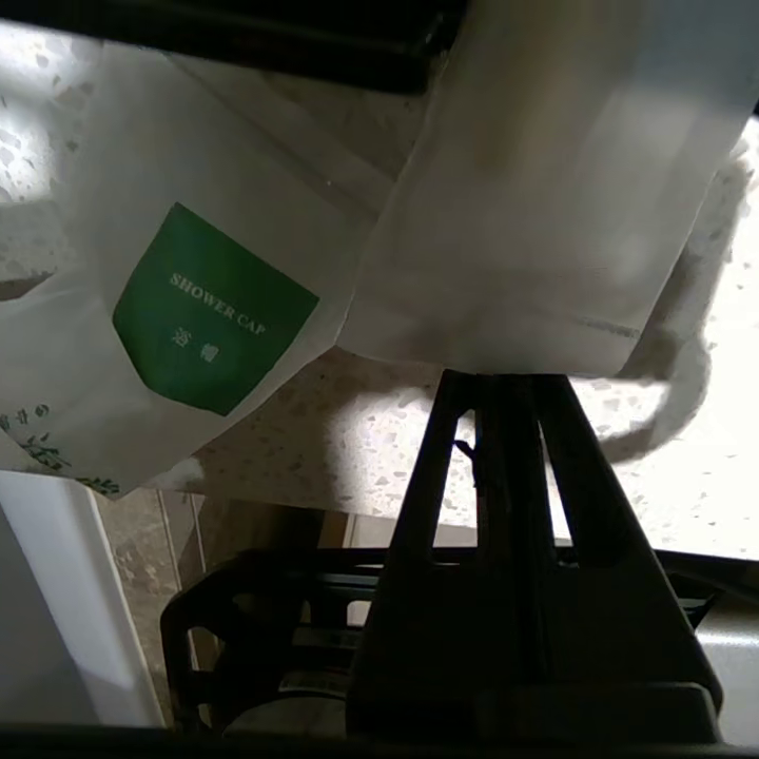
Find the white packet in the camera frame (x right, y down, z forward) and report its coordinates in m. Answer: (-0.057, -0.004, 0.120)
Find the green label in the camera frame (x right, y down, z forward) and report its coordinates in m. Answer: (-0.040, -0.013, 0.118)
